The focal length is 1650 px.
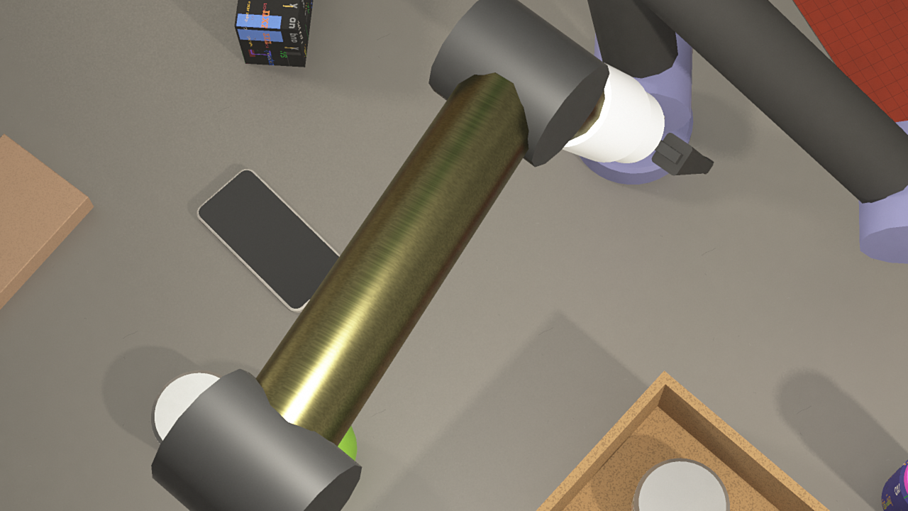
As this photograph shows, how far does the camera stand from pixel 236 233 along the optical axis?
159.1 cm

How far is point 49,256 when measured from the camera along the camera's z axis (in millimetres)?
1594

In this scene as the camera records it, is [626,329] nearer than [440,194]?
No

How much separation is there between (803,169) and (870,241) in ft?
0.73

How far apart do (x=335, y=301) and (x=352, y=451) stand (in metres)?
0.56

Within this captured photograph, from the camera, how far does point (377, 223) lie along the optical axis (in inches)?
37.96

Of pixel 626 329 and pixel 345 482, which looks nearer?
pixel 345 482

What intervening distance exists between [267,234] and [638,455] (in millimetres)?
411

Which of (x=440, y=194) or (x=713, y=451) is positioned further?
(x=713, y=451)

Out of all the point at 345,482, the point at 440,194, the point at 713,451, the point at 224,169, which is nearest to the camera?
the point at 345,482

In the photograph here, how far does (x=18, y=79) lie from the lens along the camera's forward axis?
1.66 meters

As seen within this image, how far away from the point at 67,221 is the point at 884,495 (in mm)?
802

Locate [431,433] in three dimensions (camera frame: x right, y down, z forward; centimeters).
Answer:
(-2.1, 16.5, 152.5)

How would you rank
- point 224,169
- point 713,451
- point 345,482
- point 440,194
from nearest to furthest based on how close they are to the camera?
point 345,482, point 440,194, point 713,451, point 224,169

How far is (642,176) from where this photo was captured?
1.59 metres

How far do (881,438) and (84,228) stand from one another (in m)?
0.78

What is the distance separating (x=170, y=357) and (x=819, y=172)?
651 millimetres

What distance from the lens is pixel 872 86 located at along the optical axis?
2.42 metres

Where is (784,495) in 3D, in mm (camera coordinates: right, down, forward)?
(290, 211, 1449)

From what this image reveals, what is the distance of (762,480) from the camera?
146.0 centimetres

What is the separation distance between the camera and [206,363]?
1553mm

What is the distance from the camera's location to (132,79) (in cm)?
166.1

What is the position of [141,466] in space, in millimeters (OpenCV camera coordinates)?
(-287, 194, 1519)
